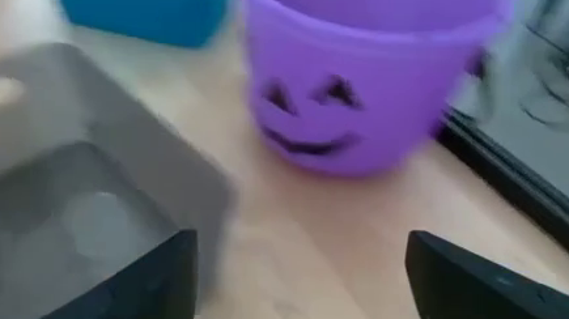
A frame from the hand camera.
**Please estimate the fingertips' distance from the purple bucket near (x=369, y=50). In cm, please. Round it. Number only.**
14

